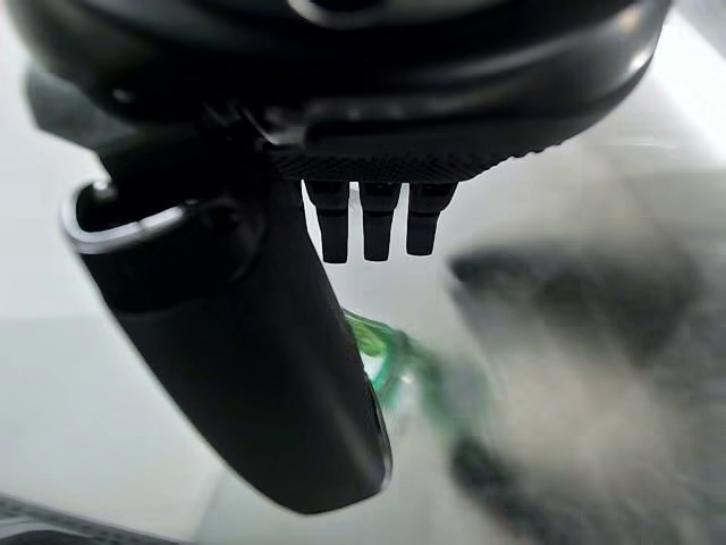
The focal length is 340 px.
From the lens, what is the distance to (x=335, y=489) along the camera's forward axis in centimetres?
10.2

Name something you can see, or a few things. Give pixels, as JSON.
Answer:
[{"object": "bottle", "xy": [393, 357]}]

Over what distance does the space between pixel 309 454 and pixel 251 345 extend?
0.128 ft

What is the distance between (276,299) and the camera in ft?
0.24

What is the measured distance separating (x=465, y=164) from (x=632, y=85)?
30 millimetres

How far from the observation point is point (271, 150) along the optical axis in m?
0.06

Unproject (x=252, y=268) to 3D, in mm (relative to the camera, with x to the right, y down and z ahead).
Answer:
(-21, -3, 67)

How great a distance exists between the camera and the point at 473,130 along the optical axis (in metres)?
0.06

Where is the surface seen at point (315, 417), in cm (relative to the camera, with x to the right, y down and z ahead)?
(-1.2, 3.4, 8.8)

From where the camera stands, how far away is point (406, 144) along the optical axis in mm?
63

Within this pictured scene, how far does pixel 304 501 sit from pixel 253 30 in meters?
0.11

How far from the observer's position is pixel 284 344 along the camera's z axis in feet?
0.25

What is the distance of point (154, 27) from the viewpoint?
0.158ft

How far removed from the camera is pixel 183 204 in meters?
0.06

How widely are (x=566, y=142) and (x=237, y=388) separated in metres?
0.41

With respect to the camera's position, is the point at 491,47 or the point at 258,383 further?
the point at 258,383

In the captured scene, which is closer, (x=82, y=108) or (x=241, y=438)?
(x=82, y=108)
